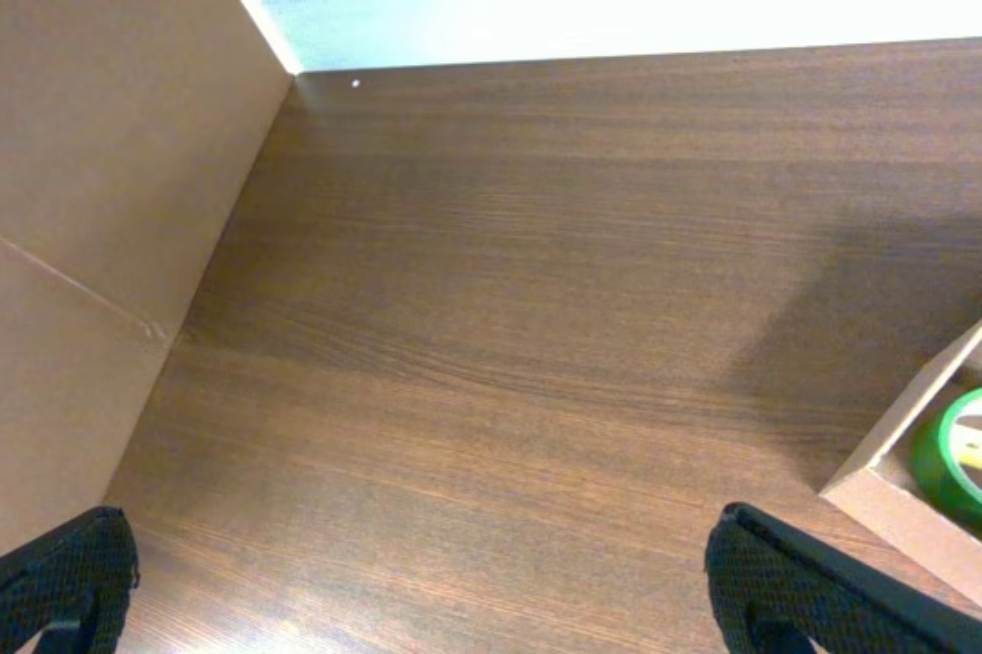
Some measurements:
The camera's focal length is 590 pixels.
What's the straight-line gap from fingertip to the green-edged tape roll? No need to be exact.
448 mm.

